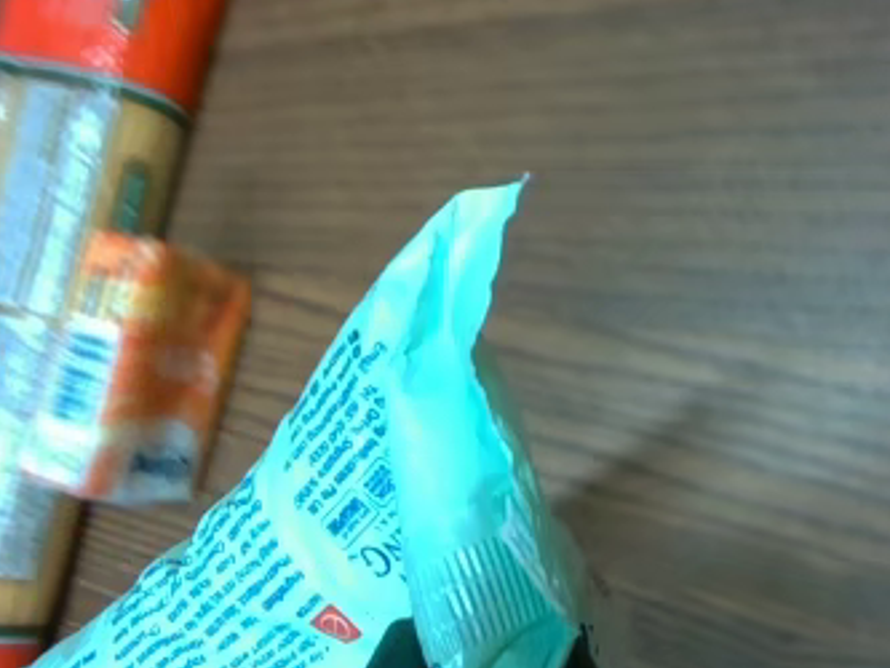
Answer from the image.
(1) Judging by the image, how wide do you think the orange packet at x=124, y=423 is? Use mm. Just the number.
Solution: 53
